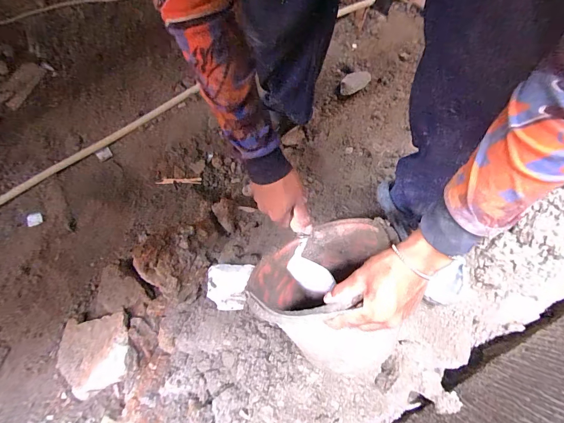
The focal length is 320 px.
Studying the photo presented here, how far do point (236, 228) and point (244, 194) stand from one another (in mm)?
146

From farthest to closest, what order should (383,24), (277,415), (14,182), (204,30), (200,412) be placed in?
(383,24) > (14,182) > (200,412) > (277,415) > (204,30)

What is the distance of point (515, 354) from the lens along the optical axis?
646 mm

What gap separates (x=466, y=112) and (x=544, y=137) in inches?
5.39

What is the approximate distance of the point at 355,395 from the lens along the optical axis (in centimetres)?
54.8

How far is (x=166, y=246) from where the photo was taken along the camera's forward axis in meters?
0.75

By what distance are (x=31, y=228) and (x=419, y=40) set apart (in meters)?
1.45

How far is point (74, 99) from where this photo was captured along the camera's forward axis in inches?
43.19

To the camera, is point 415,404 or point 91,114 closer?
point 415,404

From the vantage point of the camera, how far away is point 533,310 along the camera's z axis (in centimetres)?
73.7

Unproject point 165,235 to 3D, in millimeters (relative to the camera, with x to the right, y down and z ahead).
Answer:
(-277, 58, 751)

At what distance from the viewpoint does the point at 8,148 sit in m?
1.07

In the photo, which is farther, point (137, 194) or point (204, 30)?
point (137, 194)

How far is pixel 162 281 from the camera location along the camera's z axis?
0.75 meters

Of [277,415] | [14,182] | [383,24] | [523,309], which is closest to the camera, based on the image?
[277,415]

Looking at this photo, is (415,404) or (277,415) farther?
(415,404)

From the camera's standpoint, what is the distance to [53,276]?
984 millimetres

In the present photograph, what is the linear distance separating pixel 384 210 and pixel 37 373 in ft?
3.52

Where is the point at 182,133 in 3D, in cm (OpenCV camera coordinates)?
(-33.1, -26.0, 105.5)

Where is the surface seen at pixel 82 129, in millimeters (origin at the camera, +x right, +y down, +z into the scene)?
(-657, -270, 1045)

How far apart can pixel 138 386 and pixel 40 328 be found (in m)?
0.40

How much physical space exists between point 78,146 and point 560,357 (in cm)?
134.4

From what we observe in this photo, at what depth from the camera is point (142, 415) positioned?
2.503 ft
